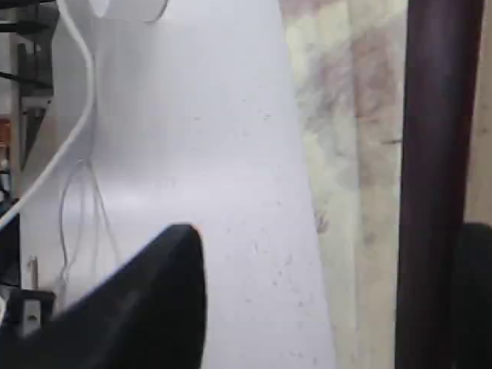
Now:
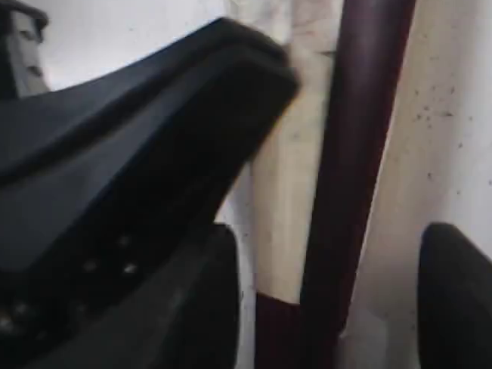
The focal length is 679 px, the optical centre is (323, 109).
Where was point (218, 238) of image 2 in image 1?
on the gripper
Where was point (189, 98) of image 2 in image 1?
moved
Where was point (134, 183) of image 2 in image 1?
moved
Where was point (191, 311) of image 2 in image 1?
on the gripper
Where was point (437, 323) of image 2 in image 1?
on the gripper
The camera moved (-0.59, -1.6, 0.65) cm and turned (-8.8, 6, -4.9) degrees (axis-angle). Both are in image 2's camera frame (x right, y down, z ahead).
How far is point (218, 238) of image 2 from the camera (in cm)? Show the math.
In image 1: it moves with the camera, so can't triangulate
Depth ~ 10.7 cm
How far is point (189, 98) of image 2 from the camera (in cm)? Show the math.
In image 1: it moved, so can't triangulate
Depth ~ 11.5 cm
